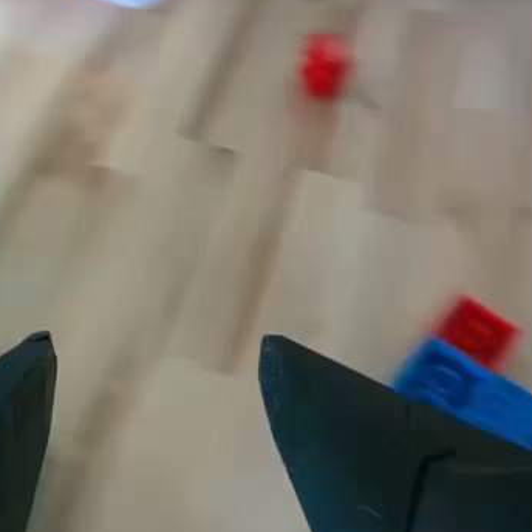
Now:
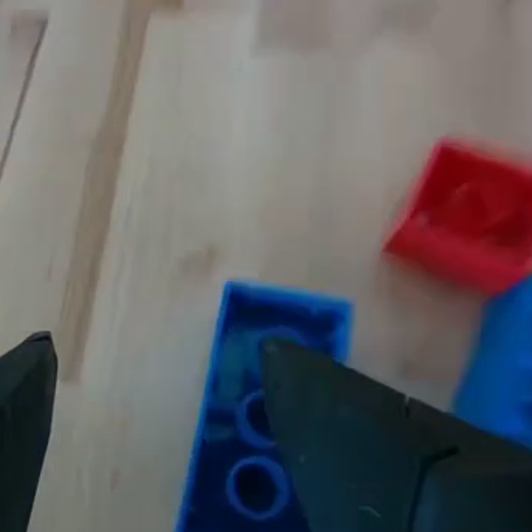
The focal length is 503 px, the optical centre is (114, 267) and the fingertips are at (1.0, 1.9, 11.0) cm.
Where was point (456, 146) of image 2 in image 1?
[470, 300]
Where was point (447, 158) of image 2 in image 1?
[464, 306]
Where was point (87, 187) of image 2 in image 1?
[249, 269]
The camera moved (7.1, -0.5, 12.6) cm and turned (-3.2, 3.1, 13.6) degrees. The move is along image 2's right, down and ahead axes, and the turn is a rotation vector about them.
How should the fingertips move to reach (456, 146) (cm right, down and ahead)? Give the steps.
Match in image 1: (470, 300)
Lens distortion: small
Corrected for the turn = (470, 300) rotated by (3.2, -3.1, -13.6) degrees = (426, 193)
Parallax in y = 193 − 146 = 47 px
Pixels from centre = 193 − 267 = -74 px
Depth = (focal length × move down − pixels from centre × move ahead) / parallax = (503 × (-0.5) − (-74) × 12.6) / 47 = (-251.5 − (-932.4)) / 47 = 680.9 / 47 = 14.5 cm
Right of the camera = (x − centre x) × depth / focal length = (456 − 114) × 14.5 / 503 = 9.9 cm
Down from the camera = (y − centre y) × depth / focal length = (146 − 267) × 14.5 / 503 = -3.5 cm
From the fingertips = (right, down, depth) − fingertips = (9.9, -3.5, 14.5) − (1.0, 1.9, 11.0) = (8.9, -5.4, 3.5) cm
Would closing now pinch that exact spot? no
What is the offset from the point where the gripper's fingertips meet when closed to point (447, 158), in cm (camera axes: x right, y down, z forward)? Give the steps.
Match in image 1: (464, 306)
Lens distortion: small
Corrected for the turn = (464, 306) rotated by (3.2, -3.1, -13.6) degrees = (422, 200)
Parallax in y = 200 − 158 = 42 px
Pixels from centre = 200 − 267 = -67 px
Depth = (focal length × move down − pixels from centre × move ahead) / parallax = (503 × (-0.5) − (-67) × 12.6) / 42 = (-251.5 − (-844.2)) / 42 = 592.7 / 42 = 14.1 cm
Right of the camera ≈ 9.5 cm
Down from the camera ≈ -3.1 cm
From the fingertips = (right, down, depth) − fingertips = (9.5, -3.1, 14.1) − (1.0, 1.9, 11.0) = (8.5, -5.0, 3.1) cm
Would closing now pinch that exact spot? no
